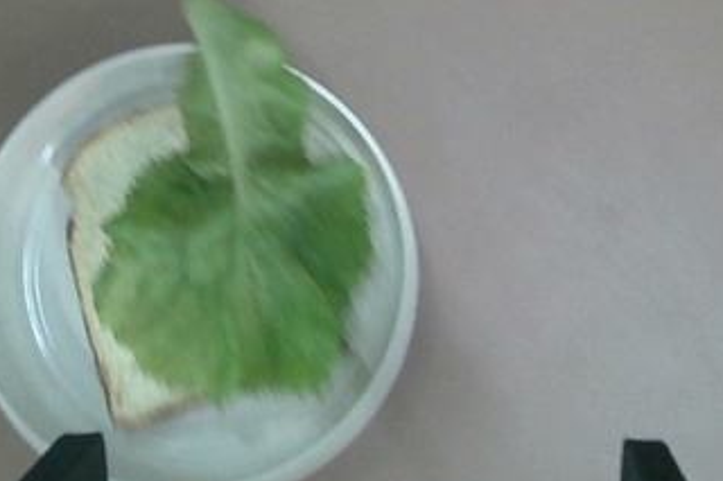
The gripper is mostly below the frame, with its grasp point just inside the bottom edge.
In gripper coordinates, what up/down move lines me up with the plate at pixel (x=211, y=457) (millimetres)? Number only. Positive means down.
103
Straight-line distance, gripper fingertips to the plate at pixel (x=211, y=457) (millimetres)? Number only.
249
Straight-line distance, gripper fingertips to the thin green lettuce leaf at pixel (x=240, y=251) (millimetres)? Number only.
229
